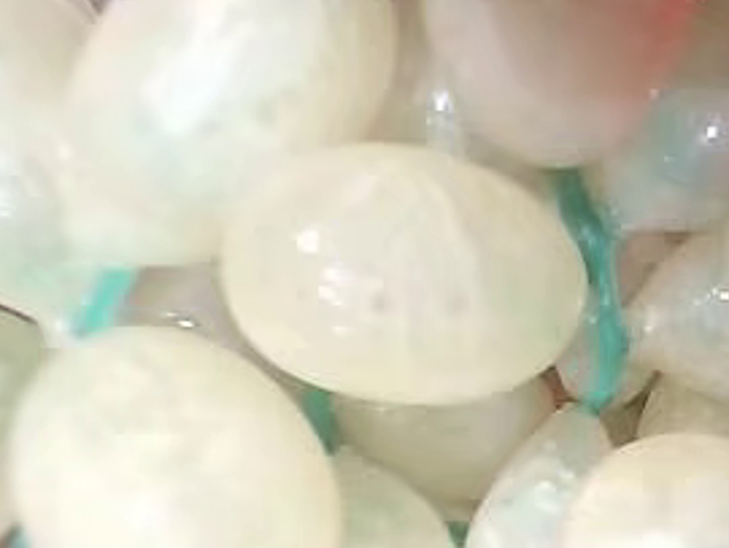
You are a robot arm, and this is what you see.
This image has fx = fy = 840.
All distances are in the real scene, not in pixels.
(1) Distance of pixel (228, 184) relative to pixel (298, 9)?
Solution: 16 mm.
(2) How far is pixel (217, 58) from pixel (230, 101)?
Solution: 3 mm.
(3) camera to pixel (298, 9) distance pls
A. 28 mm
B. 74 mm
C. 46 mm
D. 121 mm
Solution: B.
(4) Camera distance of pixel (603, 36)?
A. 16 mm
B. 69 mm
C. 33 mm
Solution: B.
(5) Using depth, how far is pixel (166, 28) from pixel (603, 36)?
A. 36 mm
B. 4 mm
C. 8 mm
D. 17 mm
Solution: A.
